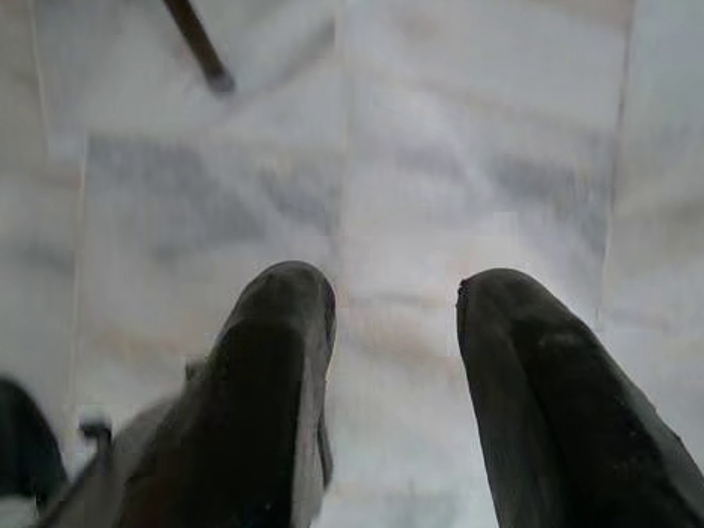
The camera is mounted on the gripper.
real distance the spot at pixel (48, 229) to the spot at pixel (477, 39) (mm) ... 494
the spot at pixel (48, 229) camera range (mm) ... 644
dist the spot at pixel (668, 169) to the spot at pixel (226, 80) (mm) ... 482
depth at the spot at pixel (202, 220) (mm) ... 645
